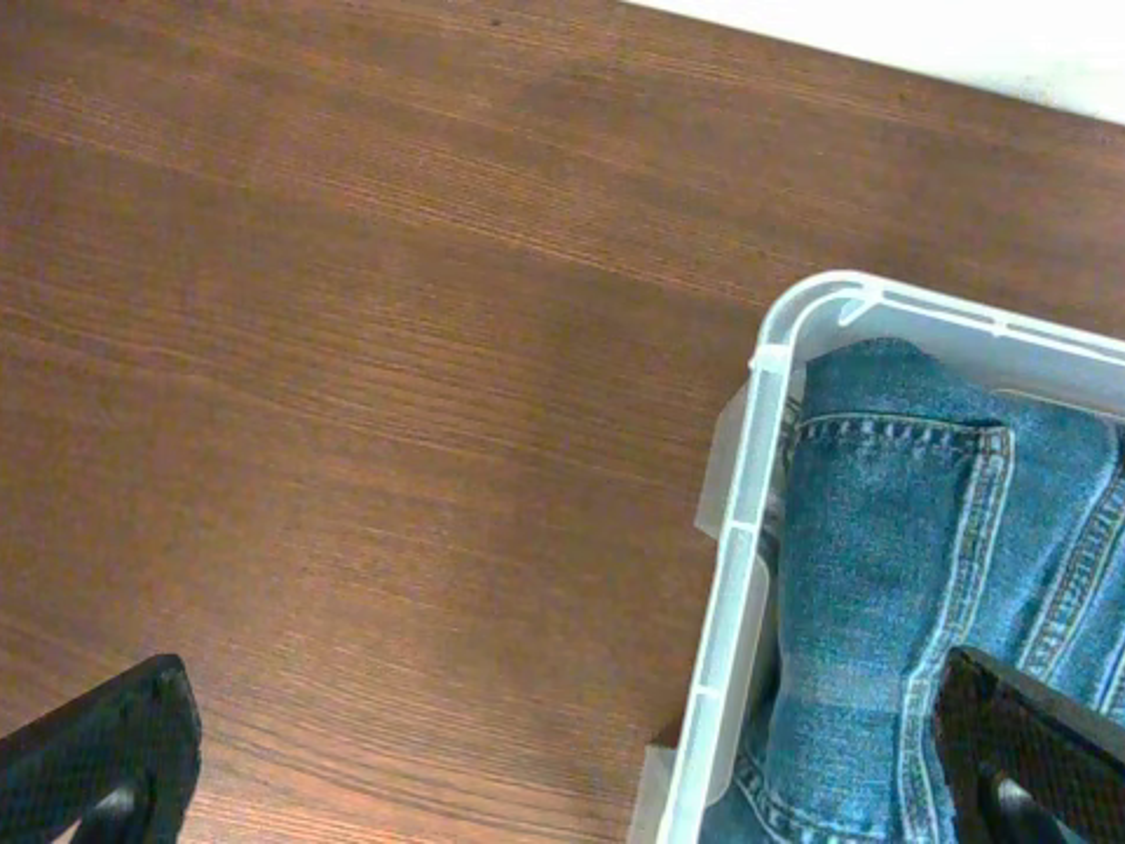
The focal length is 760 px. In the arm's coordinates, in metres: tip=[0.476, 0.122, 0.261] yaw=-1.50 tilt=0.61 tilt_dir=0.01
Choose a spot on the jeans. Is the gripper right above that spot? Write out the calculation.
Jeans: pixel (1004, 528)
Where the gripper would land: (545, 582)
Offset right in the image ≈ 0.150 m
Offset up in the image ≈ 0.024 m
Image right, in the arm's axes = (cos(yaw), sin(yaw)) = (cos(-1.50), sin(-1.50)) = (0.071, -0.997)
Image up, in the arm's axes = (-sin(yaw), cos(yaw)) = (0.997, 0.071)
Move = offset right * image right + offset up * image up = 0.150 * (0.071, -0.997) + 0.024 * (0.997, 0.071) = (0.035, -0.148) m
Goal = tip + move = (0.476, 0.122) + (0.035, -0.148) = (0.511, -0.026) m
Distance to move = sqrt(0.035^2 + (-0.148)^2) = 0.152 m
Lined up (within 0.02 m)? 0.152 >= 0.02, so no
